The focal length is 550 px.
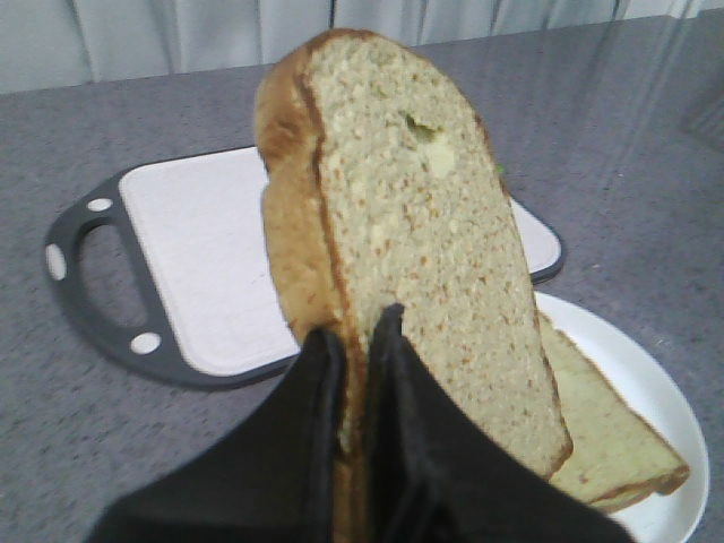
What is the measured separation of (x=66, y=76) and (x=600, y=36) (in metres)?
0.747

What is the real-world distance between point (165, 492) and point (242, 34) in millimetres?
657

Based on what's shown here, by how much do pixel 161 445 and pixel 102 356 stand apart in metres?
0.072

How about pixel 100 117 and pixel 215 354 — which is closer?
pixel 215 354

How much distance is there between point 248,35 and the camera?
651 mm

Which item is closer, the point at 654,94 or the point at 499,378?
the point at 499,378

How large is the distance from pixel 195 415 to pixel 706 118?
0.672 meters

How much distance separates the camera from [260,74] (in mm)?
648

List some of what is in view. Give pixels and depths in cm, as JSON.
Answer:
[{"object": "thick bread slice", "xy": [419, 226], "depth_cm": 14.3}]

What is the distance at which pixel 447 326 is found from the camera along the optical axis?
14.5 cm

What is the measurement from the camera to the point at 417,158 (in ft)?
0.487

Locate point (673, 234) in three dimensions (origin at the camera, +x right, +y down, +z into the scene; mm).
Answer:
(267, -10, 480)

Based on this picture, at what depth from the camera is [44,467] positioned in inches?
10.91

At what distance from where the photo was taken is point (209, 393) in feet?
1.046

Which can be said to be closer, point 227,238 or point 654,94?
point 227,238

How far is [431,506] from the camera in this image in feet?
0.207

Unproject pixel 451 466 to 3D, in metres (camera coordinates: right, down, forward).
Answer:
(0.011, 0.027, 0.069)

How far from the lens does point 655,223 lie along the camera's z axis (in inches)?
19.32
